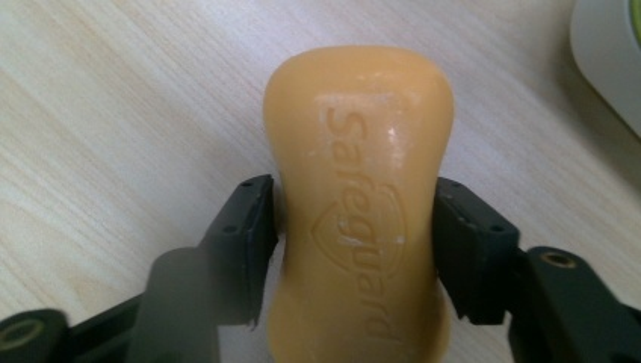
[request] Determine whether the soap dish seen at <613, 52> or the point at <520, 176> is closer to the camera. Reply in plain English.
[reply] For the soap dish seen at <613, 52> versus the point at <520, 176>, closer to the camera is the soap dish seen at <613, 52>.
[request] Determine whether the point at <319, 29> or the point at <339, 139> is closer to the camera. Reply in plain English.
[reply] For the point at <319, 29> versus the point at <339, 139>, closer to the camera is the point at <339, 139>.
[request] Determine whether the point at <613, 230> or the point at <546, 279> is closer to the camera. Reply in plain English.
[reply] For the point at <613, 230> versus the point at <546, 279>, closer to the camera is the point at <546, 279>.
